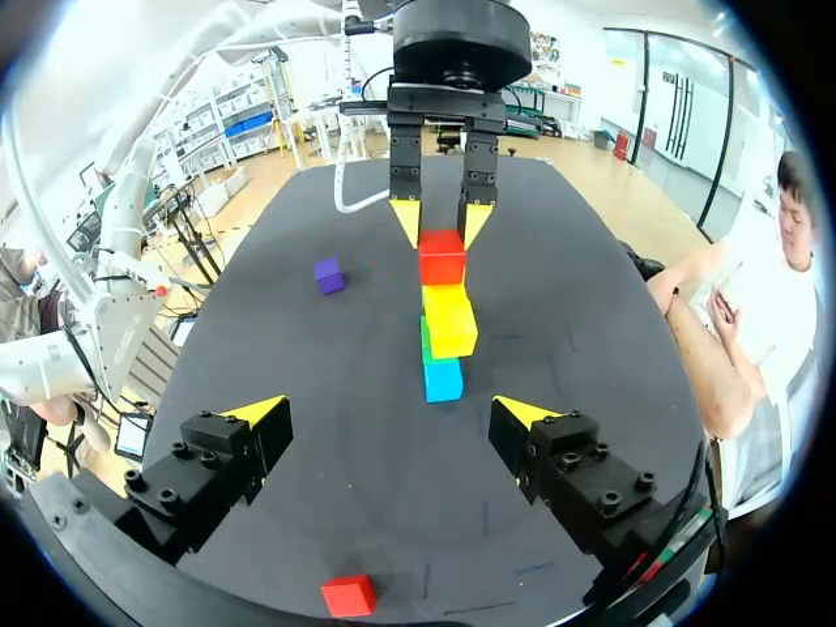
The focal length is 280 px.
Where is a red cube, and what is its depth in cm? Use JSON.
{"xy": [442, 257], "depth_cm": 18.6}
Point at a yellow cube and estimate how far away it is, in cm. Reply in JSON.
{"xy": [451, 320], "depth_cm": 18.5}
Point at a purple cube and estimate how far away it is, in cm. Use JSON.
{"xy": [329, 277], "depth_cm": 32.2}
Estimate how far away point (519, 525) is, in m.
0.15
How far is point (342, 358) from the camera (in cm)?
27.5
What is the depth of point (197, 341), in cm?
30.4
